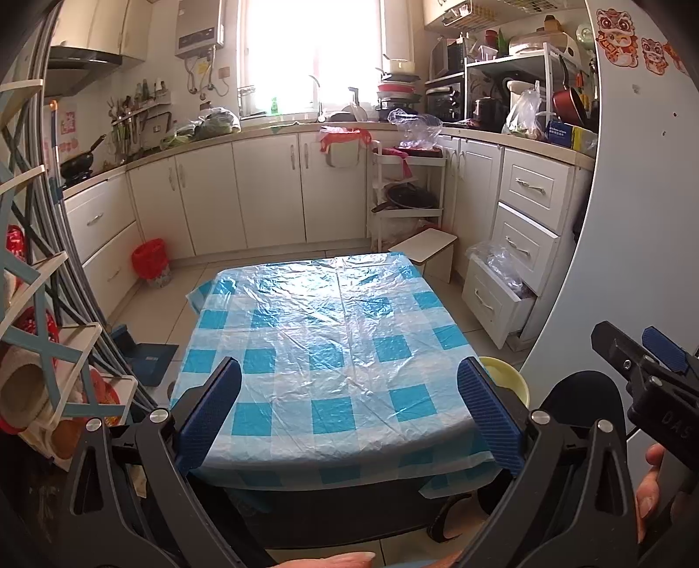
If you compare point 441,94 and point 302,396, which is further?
point 441,94

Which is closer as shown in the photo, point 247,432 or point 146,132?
point 247,432

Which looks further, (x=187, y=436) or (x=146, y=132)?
(x=146, y=132)

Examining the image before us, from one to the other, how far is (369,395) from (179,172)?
61.40 inches

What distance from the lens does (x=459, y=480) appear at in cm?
33.9

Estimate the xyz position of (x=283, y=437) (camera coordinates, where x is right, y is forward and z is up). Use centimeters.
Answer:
(-8.2, 30.0, -19.6)

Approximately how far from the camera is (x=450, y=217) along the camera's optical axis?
51.11 inches

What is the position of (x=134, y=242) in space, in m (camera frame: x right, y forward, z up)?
(-1.332, 1.284, 0.261)

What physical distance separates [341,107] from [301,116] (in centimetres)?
28.8

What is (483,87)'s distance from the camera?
1.088 m

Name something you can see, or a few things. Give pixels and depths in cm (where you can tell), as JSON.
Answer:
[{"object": "small red-lined bin", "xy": [151, 262], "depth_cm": 126.1}, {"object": "blue-and-white checked plastic cover", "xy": [337, 350], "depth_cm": 43.7}, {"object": "rack", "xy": [39, 350]}]

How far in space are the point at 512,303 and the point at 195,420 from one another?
2.973 ft

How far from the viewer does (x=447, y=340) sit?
441 mm

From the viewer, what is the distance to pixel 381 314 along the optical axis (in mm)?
512

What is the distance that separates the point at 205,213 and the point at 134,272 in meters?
0.603

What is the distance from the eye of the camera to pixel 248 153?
1275mm

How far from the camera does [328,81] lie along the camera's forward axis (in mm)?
1538

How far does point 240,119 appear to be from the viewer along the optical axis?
1577mm
